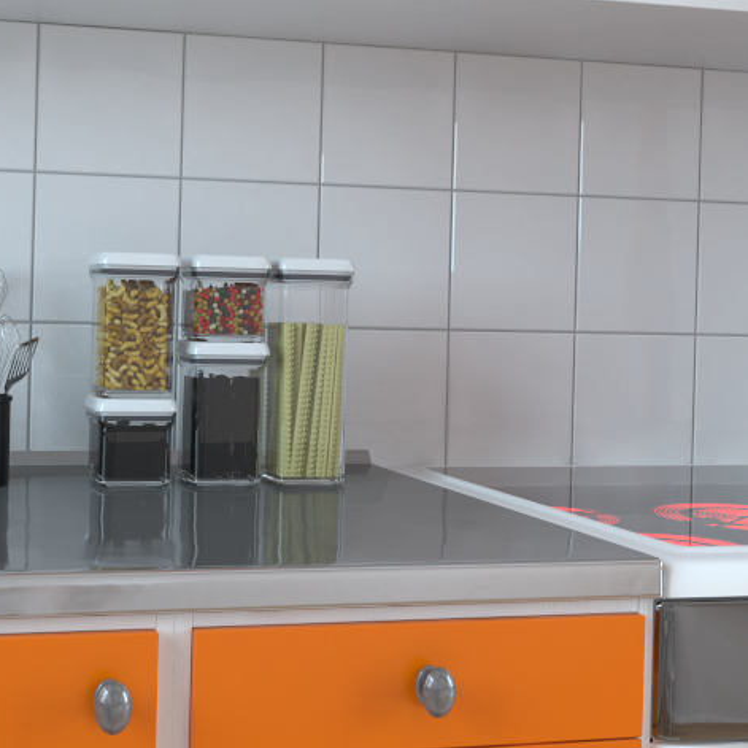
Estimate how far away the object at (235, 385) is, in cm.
162.9
